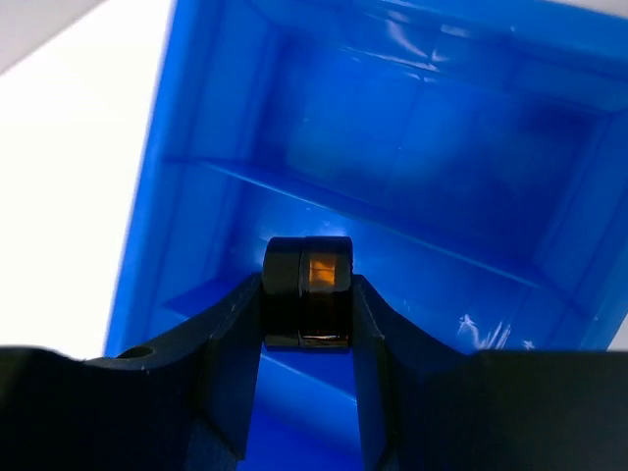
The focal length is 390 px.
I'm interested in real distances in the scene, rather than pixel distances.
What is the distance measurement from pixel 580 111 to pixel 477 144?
4.8cm

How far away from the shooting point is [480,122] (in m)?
0.202

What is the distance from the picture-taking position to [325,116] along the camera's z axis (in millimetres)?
226

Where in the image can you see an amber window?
[322, 271]

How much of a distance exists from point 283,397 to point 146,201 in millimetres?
160

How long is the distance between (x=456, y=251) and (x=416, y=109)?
3.41 inches

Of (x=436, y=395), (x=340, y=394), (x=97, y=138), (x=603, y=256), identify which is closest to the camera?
(x=436, y=395)

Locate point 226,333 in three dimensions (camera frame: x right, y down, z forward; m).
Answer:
(-0.023, 0.024, 0.092)

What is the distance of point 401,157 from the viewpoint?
8.56 inches

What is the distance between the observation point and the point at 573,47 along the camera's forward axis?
0.125 m

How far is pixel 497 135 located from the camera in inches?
7.92

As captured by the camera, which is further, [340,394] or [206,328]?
[340,394]

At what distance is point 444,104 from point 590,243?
10.1 centimetres

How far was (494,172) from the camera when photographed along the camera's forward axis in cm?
20.5

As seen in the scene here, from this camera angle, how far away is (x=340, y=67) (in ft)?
0.717

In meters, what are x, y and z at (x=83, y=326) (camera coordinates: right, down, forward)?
(-0.191, 0.075, 0.305)

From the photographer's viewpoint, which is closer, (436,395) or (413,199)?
(436,395)

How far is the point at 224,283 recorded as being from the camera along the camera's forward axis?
256 millimetres
